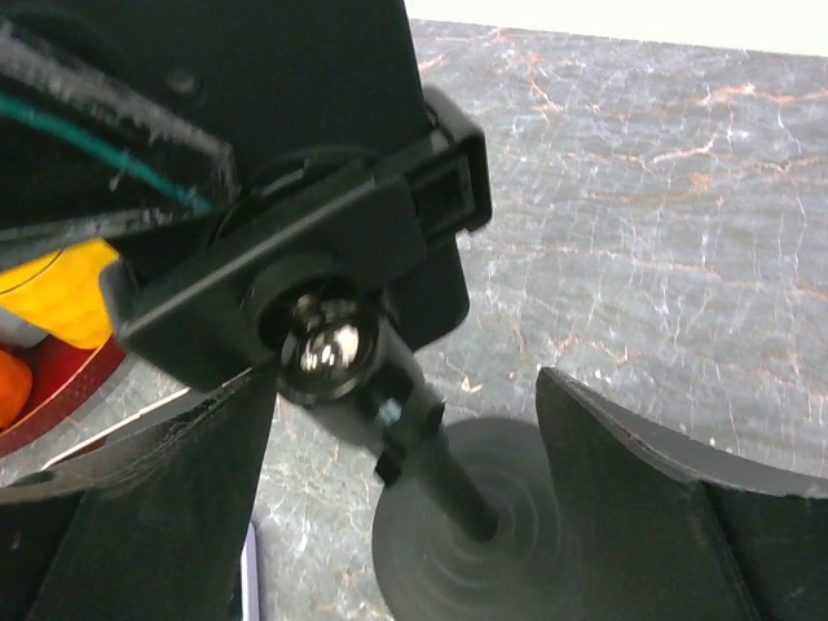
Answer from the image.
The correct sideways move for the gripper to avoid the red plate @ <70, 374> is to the right.
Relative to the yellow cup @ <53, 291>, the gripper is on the right.
